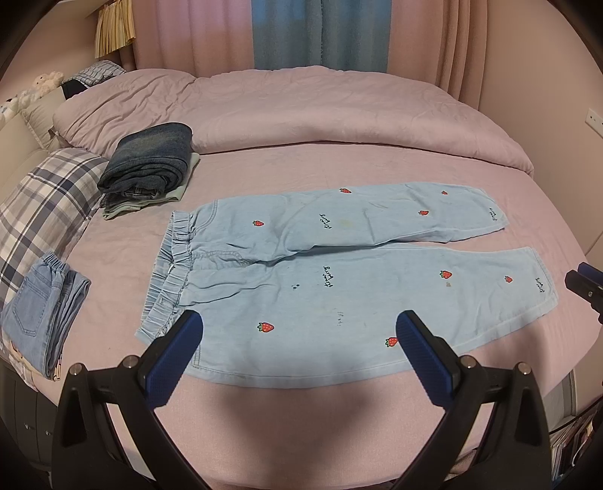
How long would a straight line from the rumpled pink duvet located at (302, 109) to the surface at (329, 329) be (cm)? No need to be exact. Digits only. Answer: 54
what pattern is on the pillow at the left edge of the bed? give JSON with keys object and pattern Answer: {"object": "pillow", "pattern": "plaid"}
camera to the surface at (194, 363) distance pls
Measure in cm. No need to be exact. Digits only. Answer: 22
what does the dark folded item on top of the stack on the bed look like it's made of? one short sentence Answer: It looks like dark denim.
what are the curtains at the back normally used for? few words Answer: covering a window
